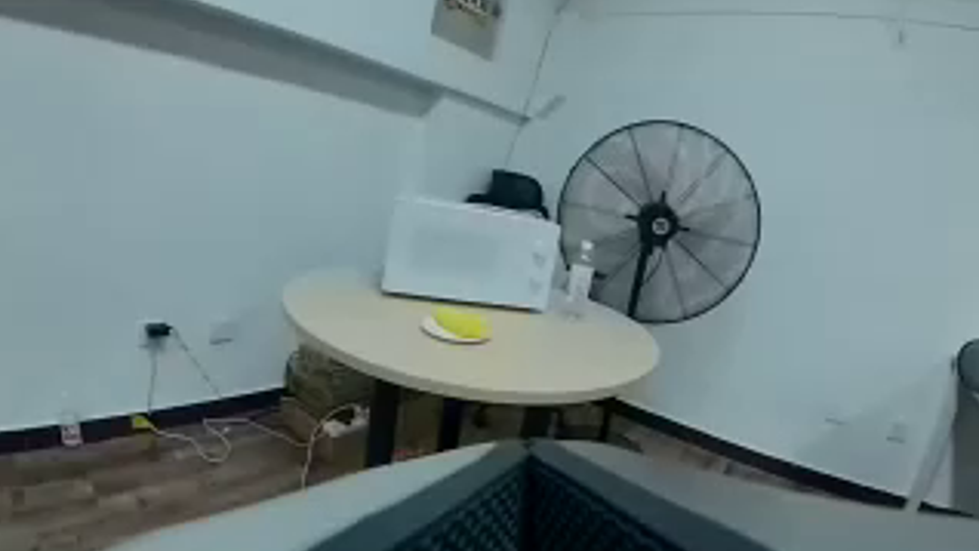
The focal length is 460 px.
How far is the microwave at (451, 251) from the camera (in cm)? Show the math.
True span ≈ 45.8 cm
Opposite edges: (389, 243), (557, 265)
Span in pixels = √((557 - 389)² + (265 - 243)²) = 169 px
Depth = focal length × true span / span in pixels = 460 × 45.8 / 169 = 124.7 cm
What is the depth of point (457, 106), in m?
2.217
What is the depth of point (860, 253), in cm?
168.7
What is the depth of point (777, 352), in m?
1.859
